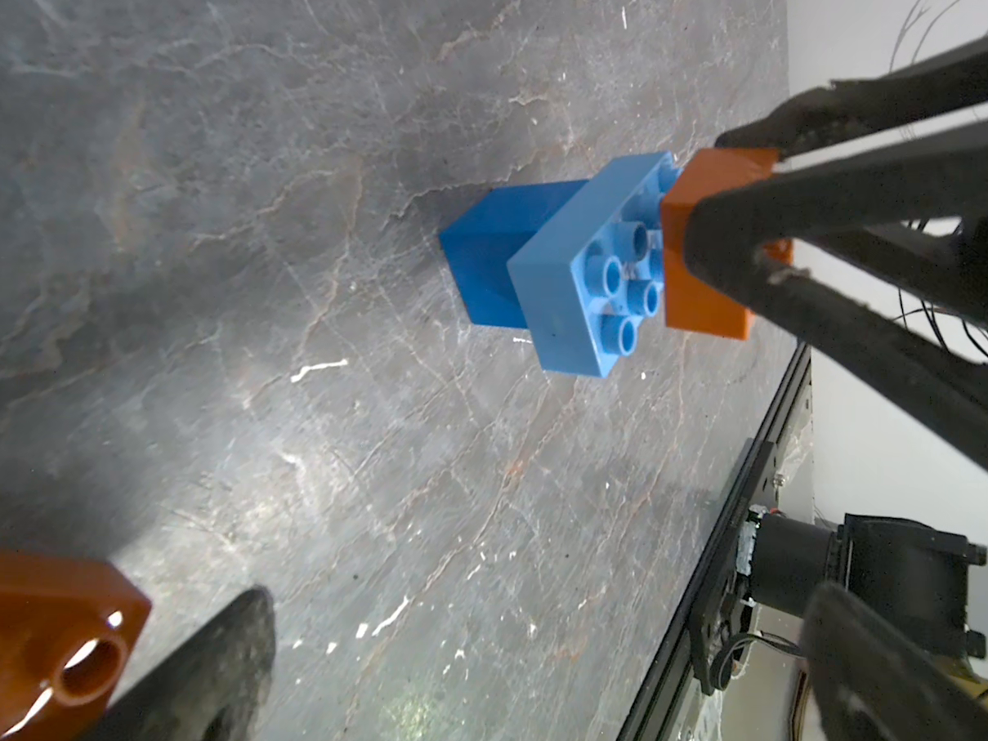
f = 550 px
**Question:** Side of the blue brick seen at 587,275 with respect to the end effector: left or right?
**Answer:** The blue brick seen at 587,275? right.

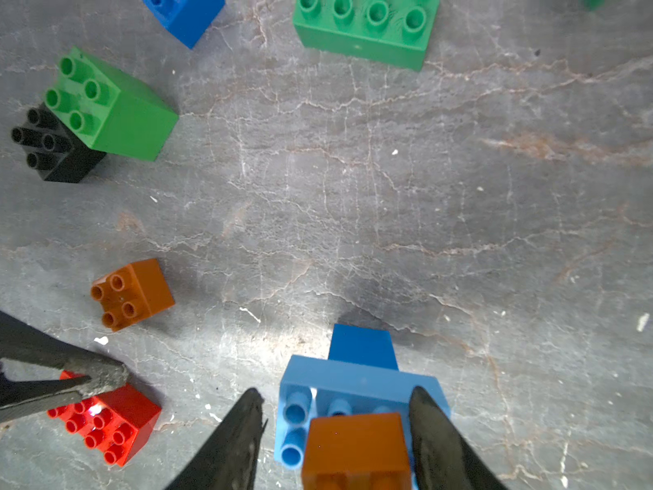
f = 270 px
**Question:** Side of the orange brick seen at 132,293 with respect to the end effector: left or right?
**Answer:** The orange brick seen at 132,293? left.

